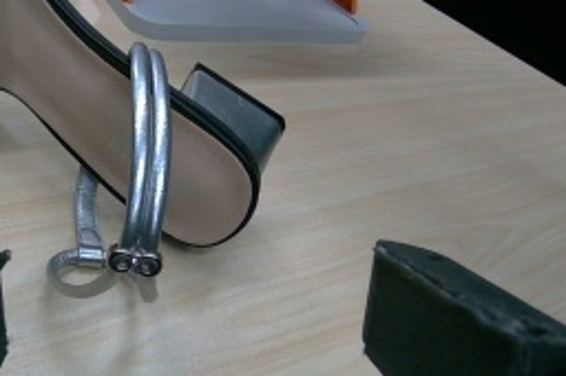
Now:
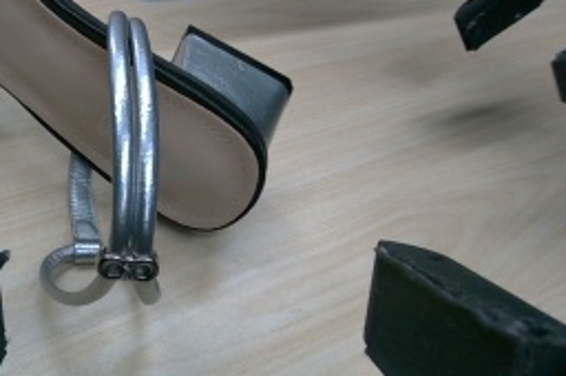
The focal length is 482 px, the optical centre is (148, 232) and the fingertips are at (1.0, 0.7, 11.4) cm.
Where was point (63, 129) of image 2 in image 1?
[75, 144]
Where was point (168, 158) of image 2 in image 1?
[174, 173]
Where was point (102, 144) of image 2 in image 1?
[111, 160]
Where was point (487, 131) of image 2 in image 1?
[456, 183]
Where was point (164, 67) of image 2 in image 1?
[174, 95]
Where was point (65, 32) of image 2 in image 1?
[88, 56]
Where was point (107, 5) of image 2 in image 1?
[119, 39]
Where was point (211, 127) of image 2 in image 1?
[212, 151]
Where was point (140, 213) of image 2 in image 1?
[150, 214]
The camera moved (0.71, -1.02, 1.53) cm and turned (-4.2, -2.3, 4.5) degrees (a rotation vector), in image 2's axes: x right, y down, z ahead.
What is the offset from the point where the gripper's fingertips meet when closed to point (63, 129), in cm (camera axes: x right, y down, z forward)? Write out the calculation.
Same point in image 1: (75, 144)
Lens distortion: small
Without the rotation = (75, 144) rotated by (4.2, 2.3, -4.5) degrees = (86, 113)
Shift in x = 86 - 63 = 23 px
Pixels from centre = 86 - 148 = -62 px
Depth = (focal length * move right - pixels from centre * move ahead) / shift = (482 * 0.71 - (-62) * 1.53) / 23 = (342.22 - (-94.86)) / 23 = 437.08 / 23 = 19.0 cm
Right of the camera = (x - centre x) * depth / focal length = (63 - 148) * 19.0 / 482 = -3.4 cm
Down from the camera = (y - centre y) * depth / focal length = (129 - 232) * 19.0 / 482 = -4.1 cm
From the fingertips = (right, down, depth) - fingertips = (-3.4, -4.1, 19.0) - (1.0, 0.7, 11.4) = (-4.4, -4.8, 7.6) cm
Would closing now pinch that exact spot? no
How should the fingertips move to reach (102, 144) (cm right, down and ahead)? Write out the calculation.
Same point in image 1: (111, 160)
Lens distortion: small
Without the rotation = (111, 160) rotated by (4.2, 2.3, -4.5) degrees = (123, 126)
Shift in x = 123 - 102 = 21 px
Pixels from centre = 123 - 148 = -25 px
Depth = (focal length * move right - pixels from centre * move ahead) / shift = (482 * 0.71 - (-25) * 1.53) / 21 = (342.22 - (-38.25)) / 21 = 380.47 / 21 = 18.1 cm
Right of the camera = (x - centre x) * depth / focal length = (102 - 148) * 18.1 / 482 = -1.7 cm
Down from the camera = (y - centre y) * depth / focal length = (144 - 232) * 18.1 / 482 = -3.3 cm
From the fingertips = (right, down, depth) - fingertips = (-1.7, -3.3, 18.1) - (1.0, 0.7, 11.4) = (-2.7, -4.0, 6.7) cm
Would closing now pinch that exact spot? no
